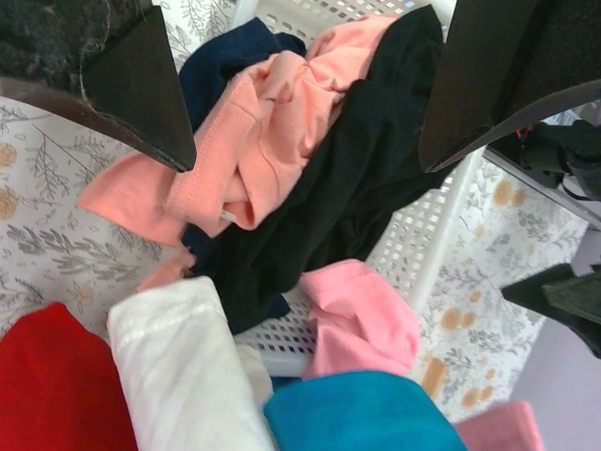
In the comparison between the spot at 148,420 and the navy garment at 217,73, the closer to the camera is the spot at 148,420.
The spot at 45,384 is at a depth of 8 in.
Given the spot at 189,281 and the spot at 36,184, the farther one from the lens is the spot at 36,184.
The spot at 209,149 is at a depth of 9 in.
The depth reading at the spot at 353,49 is 11 in.
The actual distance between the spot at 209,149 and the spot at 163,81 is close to 4 in.
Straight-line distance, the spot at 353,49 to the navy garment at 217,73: 4 in.
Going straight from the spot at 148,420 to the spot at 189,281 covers 2 in.
